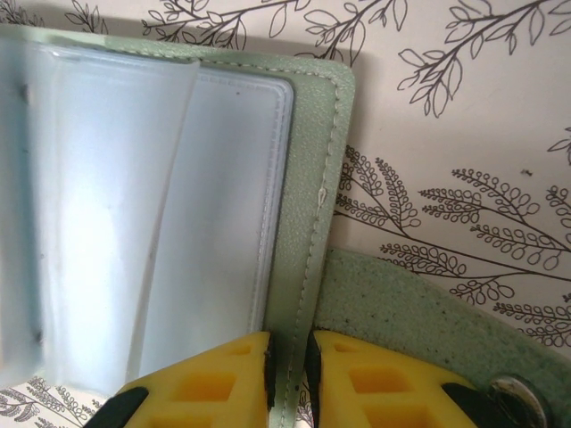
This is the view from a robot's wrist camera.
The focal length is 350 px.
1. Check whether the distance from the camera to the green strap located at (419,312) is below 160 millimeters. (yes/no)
Yes
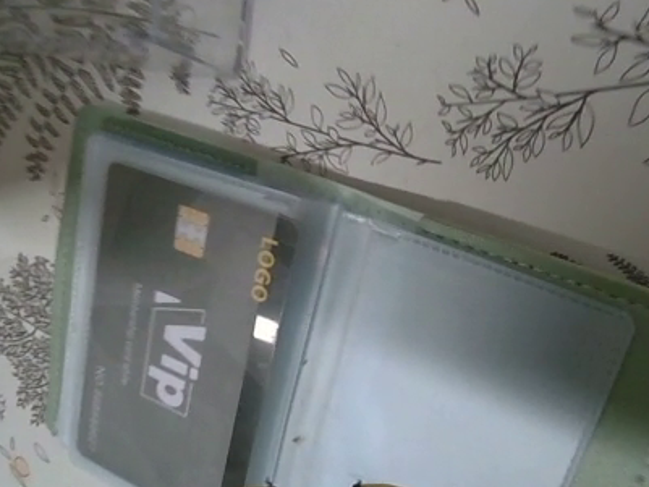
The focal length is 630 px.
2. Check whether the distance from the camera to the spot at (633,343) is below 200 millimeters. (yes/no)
Yes
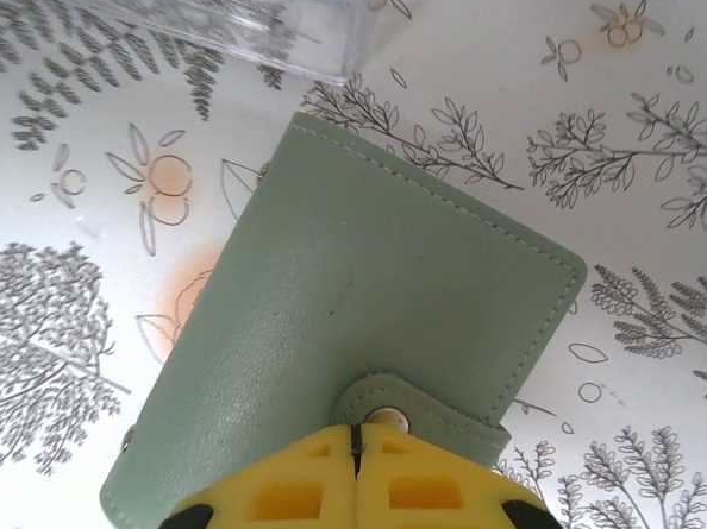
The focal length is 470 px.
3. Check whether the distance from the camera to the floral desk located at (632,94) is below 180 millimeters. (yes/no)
Yes
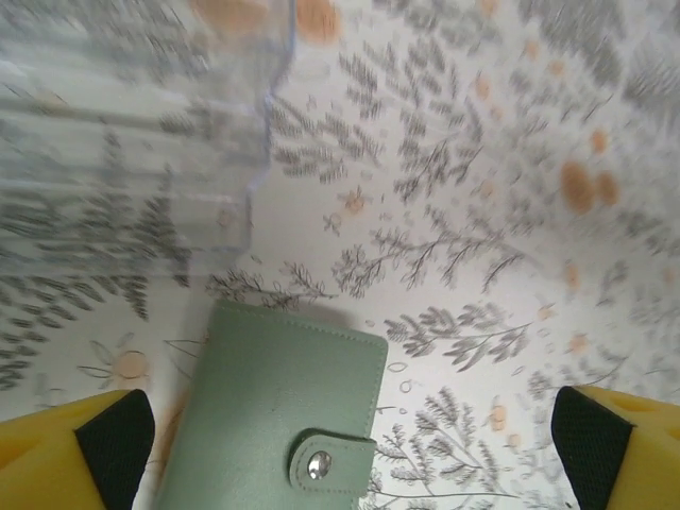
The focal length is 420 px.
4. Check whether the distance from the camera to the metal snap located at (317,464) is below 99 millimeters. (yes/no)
No
